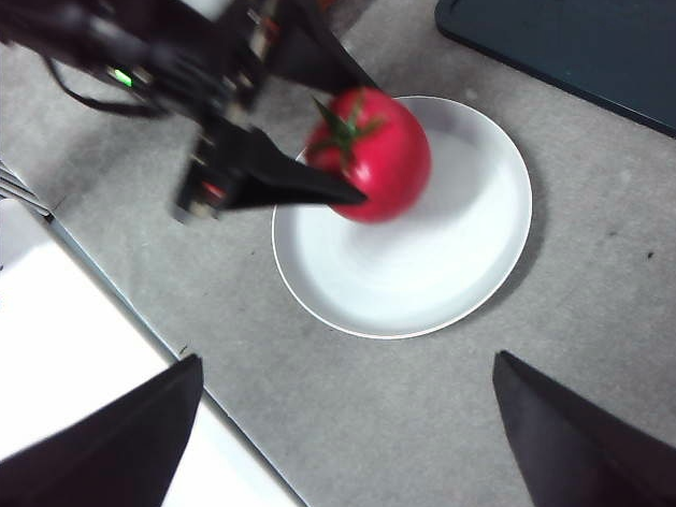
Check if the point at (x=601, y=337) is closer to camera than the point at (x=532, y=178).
Yes.

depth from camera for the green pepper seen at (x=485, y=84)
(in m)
Not visible.

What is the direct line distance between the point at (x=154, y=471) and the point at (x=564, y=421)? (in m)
0.080

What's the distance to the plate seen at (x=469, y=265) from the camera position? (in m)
0.324

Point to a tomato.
(x=372, y=157)

